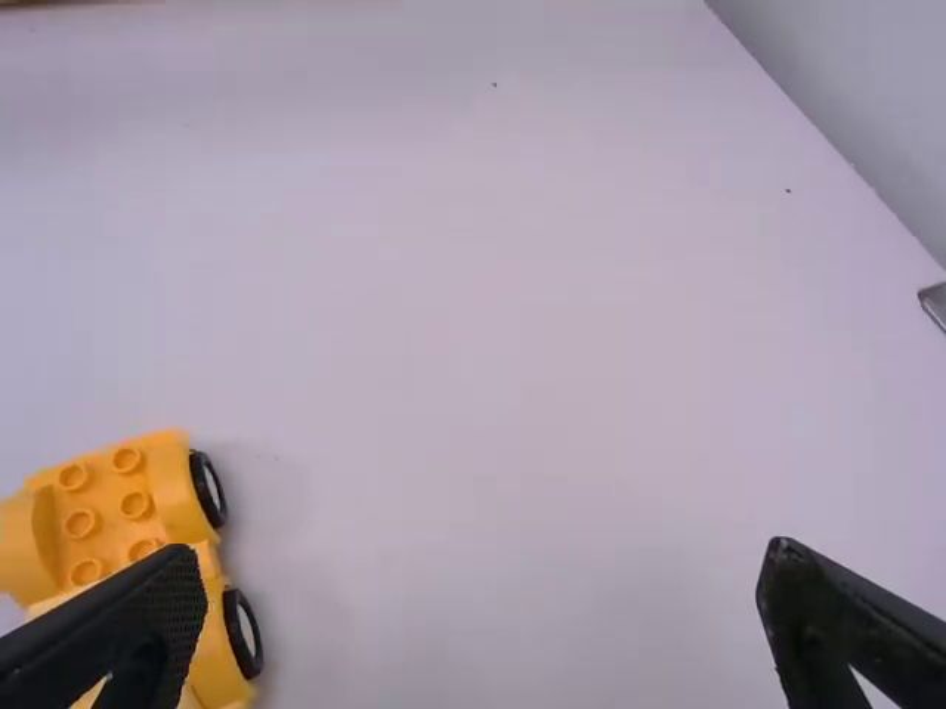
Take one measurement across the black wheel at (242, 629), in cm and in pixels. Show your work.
Actual span ≈ 2.6 cm
Opposite edges: (232, 588), (254, 677)
Span in the image = sqrt((254 - 232)^2 + (677 - 588)^2) = 92 px
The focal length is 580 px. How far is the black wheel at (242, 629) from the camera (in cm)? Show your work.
Distance from the camera = focal length * actual span / span in the image = 580 * 2.6 / 92 = 16.4 cm
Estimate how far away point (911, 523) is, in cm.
23.2
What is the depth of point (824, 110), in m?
0.369
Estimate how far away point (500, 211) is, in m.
0.287
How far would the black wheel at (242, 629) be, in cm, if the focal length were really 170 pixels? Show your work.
Distance from the camera = focal length * actual span / span in the image = 170 * 2.6 / 92 = 4.8 cm
